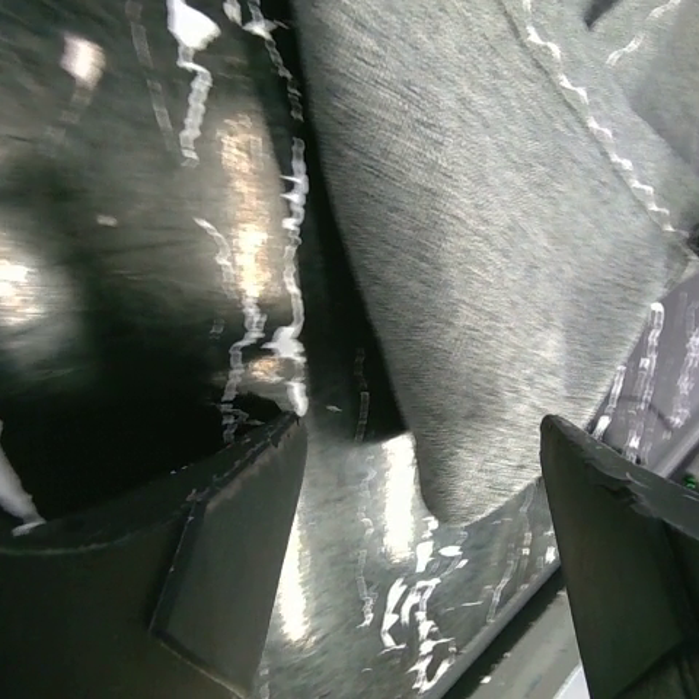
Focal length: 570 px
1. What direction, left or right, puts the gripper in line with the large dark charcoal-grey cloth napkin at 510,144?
right
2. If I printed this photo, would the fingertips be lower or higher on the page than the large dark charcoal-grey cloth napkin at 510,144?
lower
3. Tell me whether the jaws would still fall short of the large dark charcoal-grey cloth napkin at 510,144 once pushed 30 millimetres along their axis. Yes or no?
yes
